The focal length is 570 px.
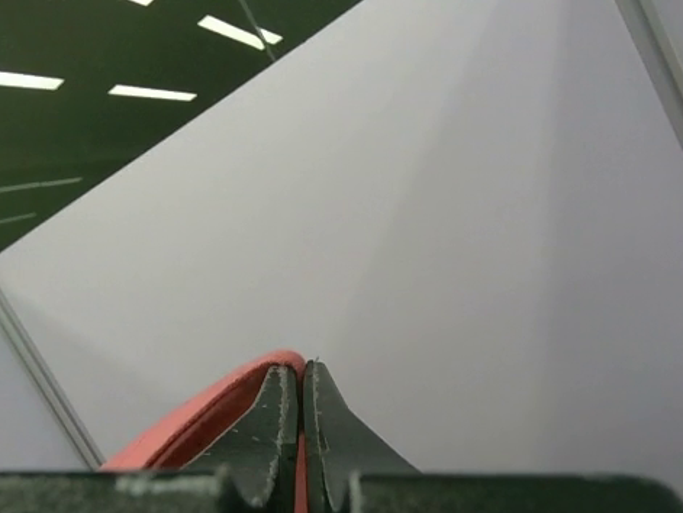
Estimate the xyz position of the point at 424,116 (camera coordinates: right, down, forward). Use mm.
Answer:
(119, -202, 850)

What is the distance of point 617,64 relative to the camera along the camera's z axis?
2.557ft

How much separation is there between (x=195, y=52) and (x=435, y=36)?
2659 mm

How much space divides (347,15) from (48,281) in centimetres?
74.3

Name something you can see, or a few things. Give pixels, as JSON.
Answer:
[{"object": "red shirt", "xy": [200, 409]}]

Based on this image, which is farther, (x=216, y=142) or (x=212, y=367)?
(x=212, y=367)

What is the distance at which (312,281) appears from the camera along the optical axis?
0.947 m

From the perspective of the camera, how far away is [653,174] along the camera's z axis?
797 millimetres

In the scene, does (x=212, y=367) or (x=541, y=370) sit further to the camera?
(x=212, y=367)

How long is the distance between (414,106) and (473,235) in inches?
8.24

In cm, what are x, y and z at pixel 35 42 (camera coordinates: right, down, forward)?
(-139.8, -97.6, 256.8)

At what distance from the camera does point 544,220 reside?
2.762ft

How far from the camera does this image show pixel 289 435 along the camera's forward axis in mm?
93

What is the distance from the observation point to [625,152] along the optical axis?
0.799 meters

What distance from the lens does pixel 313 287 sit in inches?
37.37

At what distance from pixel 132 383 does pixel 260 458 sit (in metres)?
1.103

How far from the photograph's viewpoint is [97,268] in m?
1.043
